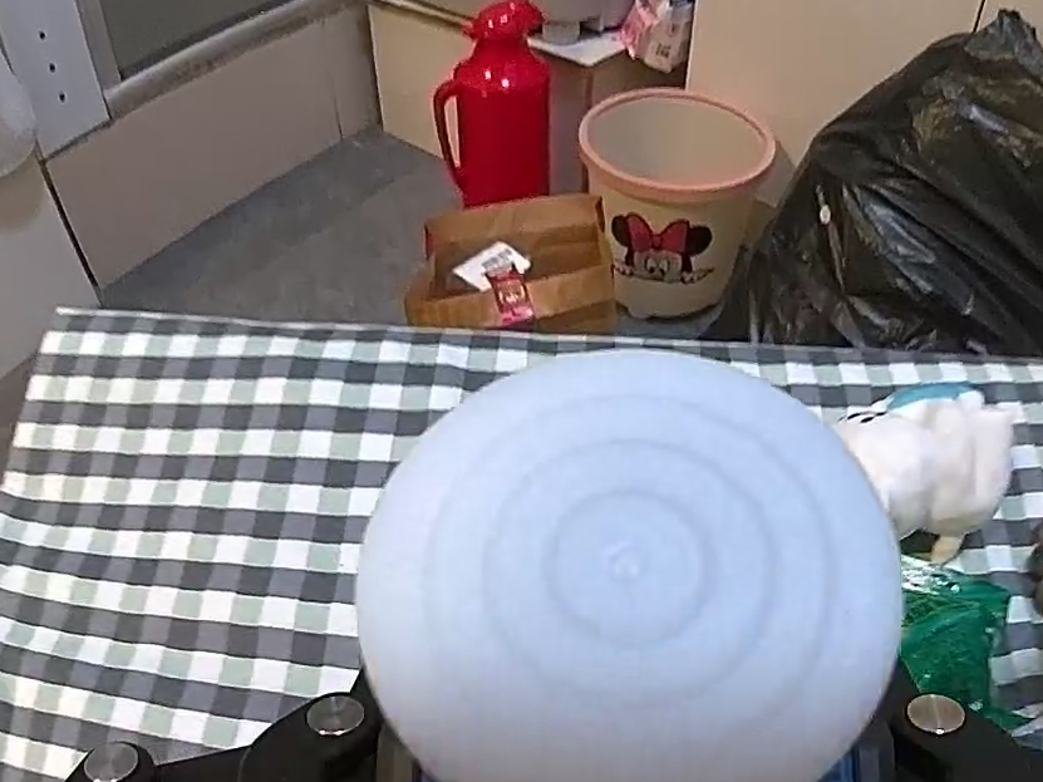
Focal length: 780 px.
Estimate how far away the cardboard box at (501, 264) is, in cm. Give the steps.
Actual size ≈ 17.5 cm
Edges: (426, 264), (610, 264)
Apparent size = 610 - 426 = 184 px
Distance from the camera = focal length · actual size / apparent size = 780 · 17.5 / 184 = 74.2 cm
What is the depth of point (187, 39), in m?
0.93
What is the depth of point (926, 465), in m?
0.20
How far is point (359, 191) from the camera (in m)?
1.18
